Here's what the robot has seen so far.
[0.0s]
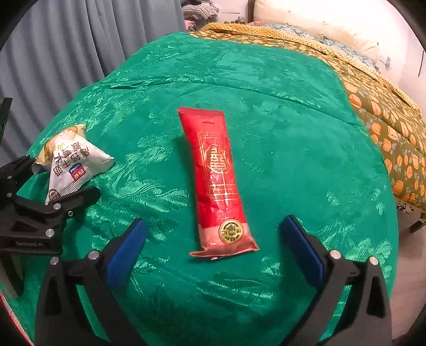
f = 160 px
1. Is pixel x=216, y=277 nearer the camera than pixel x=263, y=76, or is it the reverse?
Pixel x=216, y=277
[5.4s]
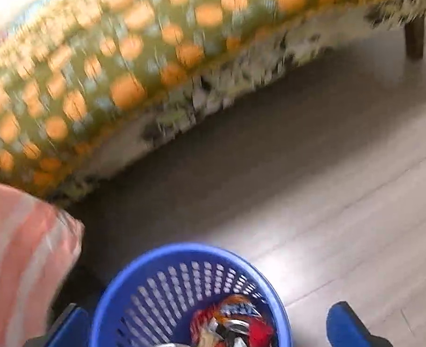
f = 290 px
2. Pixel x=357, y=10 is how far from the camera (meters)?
Around 0.510 m
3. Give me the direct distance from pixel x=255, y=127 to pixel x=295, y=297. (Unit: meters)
Around 0.442 m
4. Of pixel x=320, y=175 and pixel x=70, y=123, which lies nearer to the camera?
Pixel x=70, y=123
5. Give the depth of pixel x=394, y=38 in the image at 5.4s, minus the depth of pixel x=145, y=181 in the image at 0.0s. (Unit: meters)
0.664 m
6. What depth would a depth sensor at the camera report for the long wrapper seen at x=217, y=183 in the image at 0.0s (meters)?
Around 0.097 m
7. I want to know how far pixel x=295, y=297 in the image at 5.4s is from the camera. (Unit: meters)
Around 0.486 m
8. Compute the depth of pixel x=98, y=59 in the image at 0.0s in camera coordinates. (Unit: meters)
Around 0.794 m
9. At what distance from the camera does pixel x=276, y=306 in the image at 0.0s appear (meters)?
Around 0.073 m
